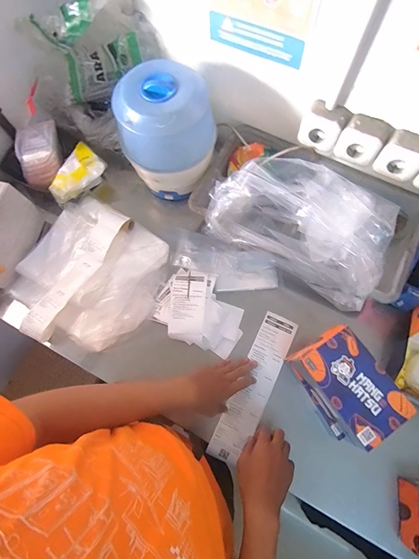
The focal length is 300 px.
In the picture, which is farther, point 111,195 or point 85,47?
point 111,195

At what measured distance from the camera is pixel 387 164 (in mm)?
638

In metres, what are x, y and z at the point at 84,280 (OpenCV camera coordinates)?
(-0.302, 0.003, 0.732)

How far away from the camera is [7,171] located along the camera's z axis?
86.5 cm

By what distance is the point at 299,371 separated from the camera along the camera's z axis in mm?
640

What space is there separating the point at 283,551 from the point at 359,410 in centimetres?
217.5

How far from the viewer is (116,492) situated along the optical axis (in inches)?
11.86

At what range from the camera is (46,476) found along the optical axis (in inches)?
10.38

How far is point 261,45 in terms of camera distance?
60.0 centimetres

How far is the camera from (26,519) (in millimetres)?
223

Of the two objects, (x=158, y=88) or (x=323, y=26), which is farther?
(x=158, y=88)

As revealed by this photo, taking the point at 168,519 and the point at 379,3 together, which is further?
the point at 379,3

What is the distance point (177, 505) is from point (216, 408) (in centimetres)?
30.2

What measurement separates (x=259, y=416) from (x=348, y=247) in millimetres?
407

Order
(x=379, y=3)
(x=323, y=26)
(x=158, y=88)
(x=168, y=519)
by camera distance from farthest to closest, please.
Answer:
1. (x=158, y=88)
2. (x=323, y=26)
3. (x=379, y=3)
4. (x=168, y=519)

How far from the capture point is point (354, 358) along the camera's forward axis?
0.541 metres

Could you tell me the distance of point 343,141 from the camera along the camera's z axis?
0.645 m

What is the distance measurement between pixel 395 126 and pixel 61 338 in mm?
872

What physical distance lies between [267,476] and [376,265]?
433 mm

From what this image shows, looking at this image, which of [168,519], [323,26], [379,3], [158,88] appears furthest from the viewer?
[158,88]

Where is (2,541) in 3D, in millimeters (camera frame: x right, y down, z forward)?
(-139, 176, 204)

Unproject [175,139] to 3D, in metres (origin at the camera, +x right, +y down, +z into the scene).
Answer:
(-0.069, -0.286, 0.622)

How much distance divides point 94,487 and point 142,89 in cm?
67.1
